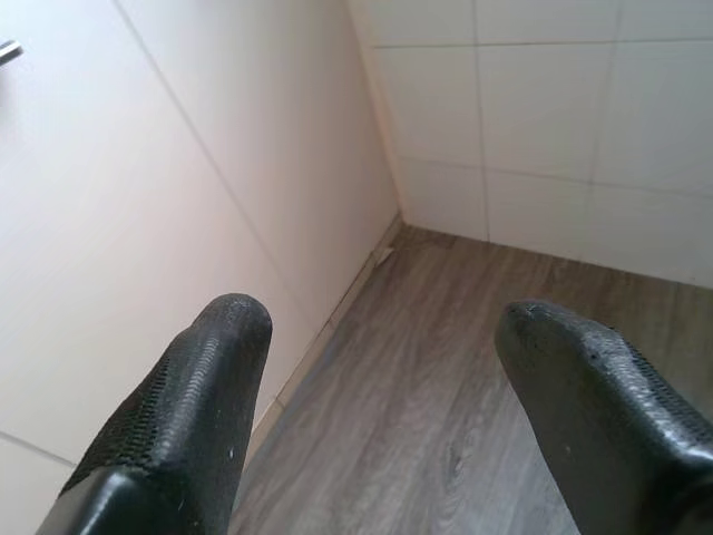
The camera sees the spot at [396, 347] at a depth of 92.7 centimeters.
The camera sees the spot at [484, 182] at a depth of 92.4 centimeters.
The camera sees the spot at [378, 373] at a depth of 89.8 centimeters.
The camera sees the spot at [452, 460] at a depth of 75.1 centimeters.
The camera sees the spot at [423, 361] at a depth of 89.1 centimeters.
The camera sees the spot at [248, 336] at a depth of 8.9 centimeters.
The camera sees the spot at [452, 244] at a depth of 107.1 centimeters.
